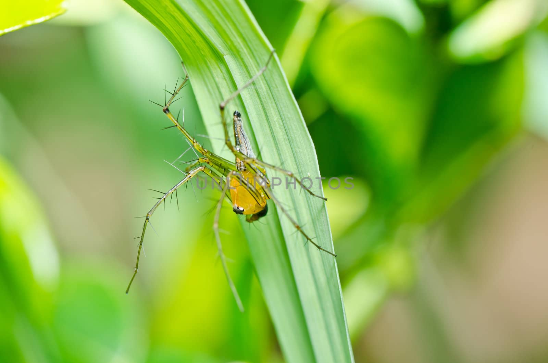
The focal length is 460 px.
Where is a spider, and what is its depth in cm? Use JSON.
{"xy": [231, 177], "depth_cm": 5.4}
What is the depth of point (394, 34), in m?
0.074
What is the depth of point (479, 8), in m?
0.078
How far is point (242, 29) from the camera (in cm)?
4.0
